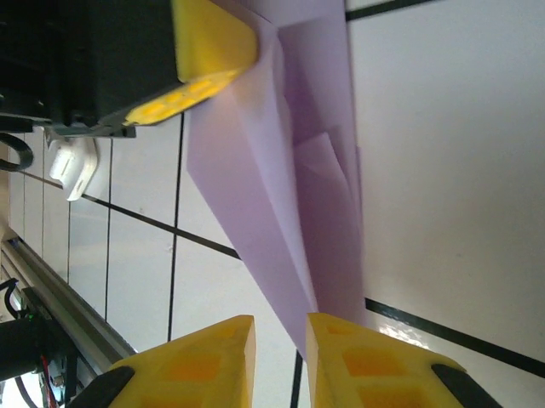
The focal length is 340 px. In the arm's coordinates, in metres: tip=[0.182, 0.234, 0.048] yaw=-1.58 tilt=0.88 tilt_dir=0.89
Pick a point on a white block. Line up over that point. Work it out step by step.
White block: at (72, 166)
Going straight down, the gripper lands at: (353, 303)
Error right in the picture ≈ -0.255 m
Error up in the picture ≈ 0.081 m
Picture right, in the arm's axes = (cos(yaw), sin(yaw)) = (cos(-1.58), sin(-1.58)) = (-0.009, -1.000)
Picture up, in the arm's axes = (-sin(yaw), cos(yaw)) = (1.000, -0.009)
Move = error right · picture right + error up · picture up = -0.255 · (-0.009, -1.000) + 0.081 · (1.000, -0.009) = (0.083, 0.254) m
Goal = tip + move = (0.182, 0.234) + (0.083, 0.254) = (0.265, 0.488) m
Length of the move = √(0.083² + 0.254²) = 0.267 m
Lined up before moving (within 0.02 m)? 0.267 ≥ 0.02, so no
